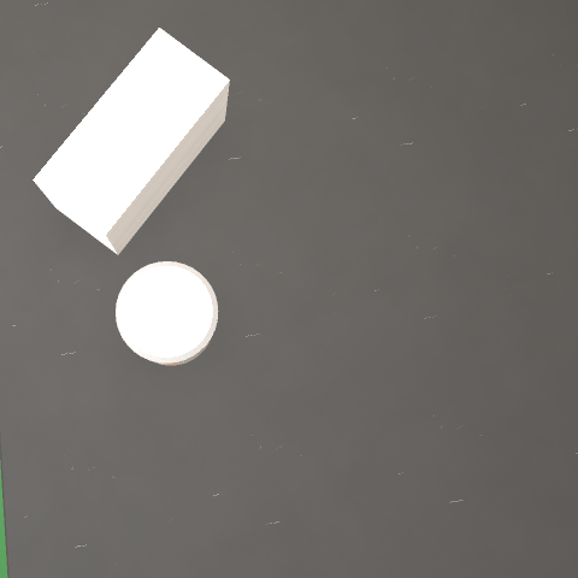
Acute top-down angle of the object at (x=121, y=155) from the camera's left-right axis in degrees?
54 degrees
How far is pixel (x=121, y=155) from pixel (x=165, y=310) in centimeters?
13 cm
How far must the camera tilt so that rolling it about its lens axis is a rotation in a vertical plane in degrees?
79 degrees
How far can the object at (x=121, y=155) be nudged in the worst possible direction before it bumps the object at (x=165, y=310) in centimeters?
4 cm
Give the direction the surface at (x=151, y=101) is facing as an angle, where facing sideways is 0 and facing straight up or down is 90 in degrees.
90 degrees
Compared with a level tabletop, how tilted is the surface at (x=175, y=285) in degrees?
0 degrees
